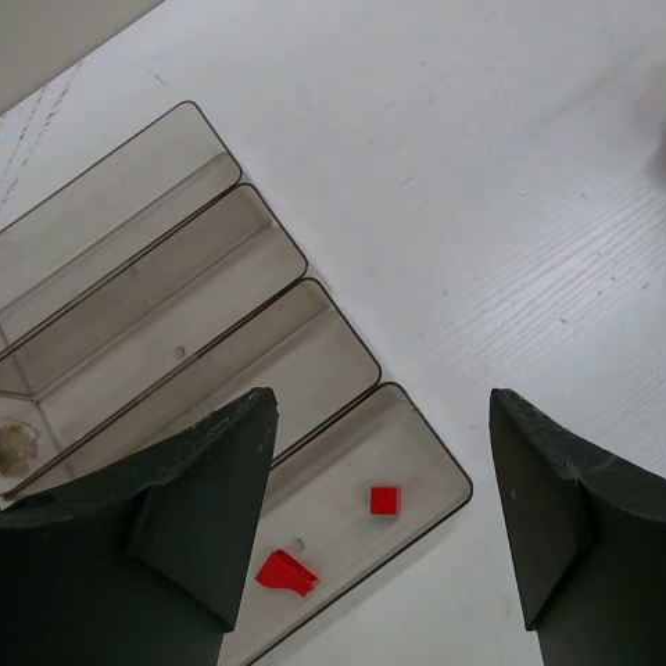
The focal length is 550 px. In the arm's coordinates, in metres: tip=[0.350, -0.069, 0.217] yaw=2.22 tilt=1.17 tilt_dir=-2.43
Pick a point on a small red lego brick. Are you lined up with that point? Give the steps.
Small red lego brick: at (279, 572)
Going straight down, the gripper lands at: (439, 452)
Error right in the picture: about -0.097 m
Error up in the picture: about -0.070 m
Picture right, in the arm's axes = (cos(yaw), sin(yaw)) = (cos(2.22), sin(2.22)) = (-0.605, 0.797)
Picture up, in the arm's axes = (-sin(yaw), cos(yaw)) = (-0.797, -0.605)
Move = error right * picture right + error up * picture up = -0.097 * (-0.605, 0.797) + (-0.070) * (-0.797, -0.605) = (0.114, -0.035) m
Target = tip + move = (0.350, -0.069) + (0.114, -0.035) = (0.464, -0.104) m
Distance to move = sqrt(0.114^2 + (-0.035)^2) = 0.119 m
Lined up (within 0.02 m)? 0.119 >= 0.02, so no
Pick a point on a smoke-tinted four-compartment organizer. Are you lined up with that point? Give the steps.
Smoke-tinted four-compartment organizer: at (147, 297)
Going straight down, the gripper lands at: (439, 452)
Error right in the picture: about -0.211 m
Error up in the picture: about 0.115 m
Picture right, in the arm's axes = (cos(yaw), sin(yaw)) = (cos(2.22), sin(2.22)) = (-0.605, 0.797)
Picture up, in the arm's axes = (-sin(yaw), cos(yaw)) = (-0.797, -0.605)
Move = error right * picture right + error up * picture up = -0.211 * (-0.605, 0.797) + 0.115 * (-0.797, -0.605) = (0.036, -0.238) m
Target = tip + move = (0.350, -0.069) + (0.036, -0.238) = (0.386, -0.307) m
Distance to move = sqrt(0.036^2 + (-0.238)^2) = 0.241 m
Lined up (within 0.02 m)? 0.241 >= 0.02, so no
